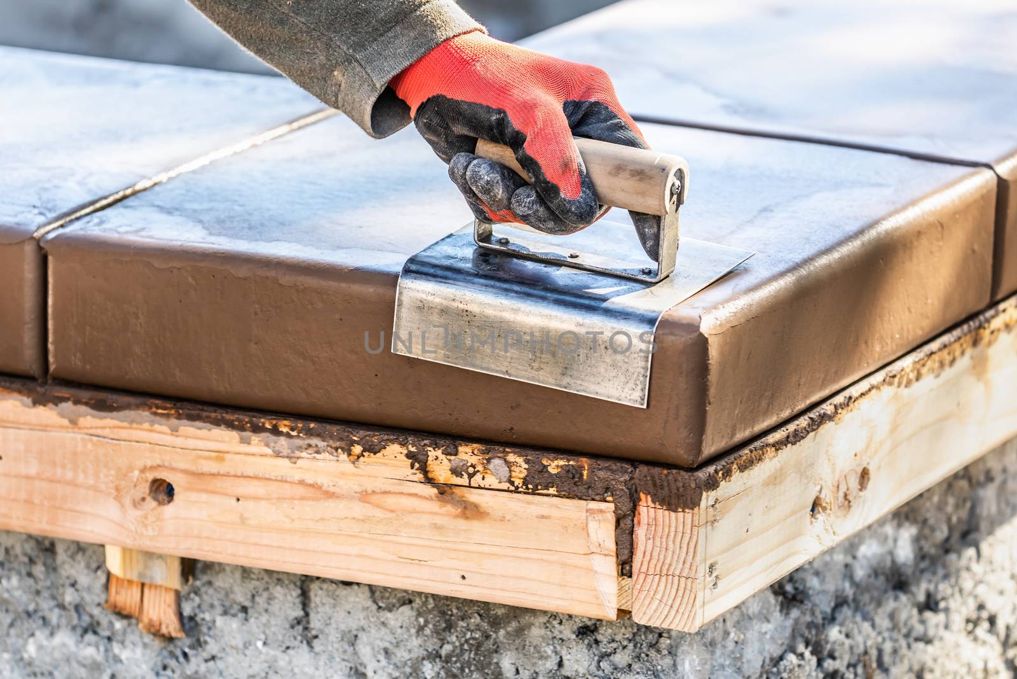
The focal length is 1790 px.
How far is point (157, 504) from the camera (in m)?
0.995
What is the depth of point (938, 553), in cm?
115.8
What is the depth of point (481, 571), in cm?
95.1
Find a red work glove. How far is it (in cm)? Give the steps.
Location: (520, 123)
Edges: (418, 60), (656, 225)
Size in the image = sqrt((656 - 418)^2 + (225 - 60)^2) = 290 px
Actual size ≈ 14.6 cm
Distance from the camera = focal length * actual size / size in the image = 1790 * 14.6 / 290 = 90.1 cm
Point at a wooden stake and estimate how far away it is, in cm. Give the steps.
Location: (147, 588)
Edges: (111, 545), (183, 636)
Size in the image = sqrt((183 - 111)^2 + (636 - 545)^2) = 116 px
Actual size ≈ 6.7 cm
Distance from the camera = focal length * actual size / size in the image = 1790 * 6.7 / 116 = 103.4 cm
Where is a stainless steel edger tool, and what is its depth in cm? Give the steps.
Location: (562, 286)
Edges: (391, 344), (752, 252)
Size in the image = sqrt((752 - 391)^2 + (344 - 252)^2) = 373 px
Actual size ≈ 18.7 cm
Distance from the camera = focal length * actual size / size in the image = 1790 * 18.7 / 373 = 89.7 cm
